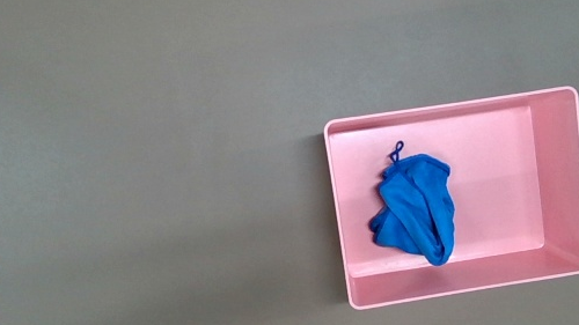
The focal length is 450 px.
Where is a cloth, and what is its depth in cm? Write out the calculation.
Pixel: (416, 219)
Edges: (403, 250), (436, 160)
Size in the image = sqrt((436 - 403)^2 + (250 - 160)^2) = 96 px
Physical size ≈ 13.5 cm
Distance from the camera = focal length * physical size / size in the image = 450 * 13.5 / 96 = 63.3 cm
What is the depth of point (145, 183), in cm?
63.9
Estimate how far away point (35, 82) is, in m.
0.623
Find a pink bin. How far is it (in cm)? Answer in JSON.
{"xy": [511, 147], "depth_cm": 65.0}
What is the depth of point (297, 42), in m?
0.630
